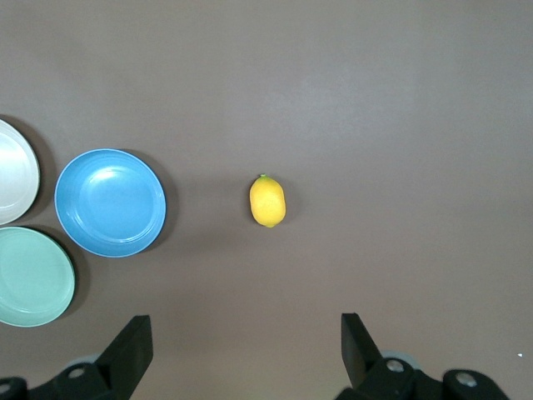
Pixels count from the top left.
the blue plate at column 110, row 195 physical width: 19.5 cm
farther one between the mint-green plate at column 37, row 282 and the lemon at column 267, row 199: the mint-green plate
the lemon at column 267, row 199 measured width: 5.7 cm
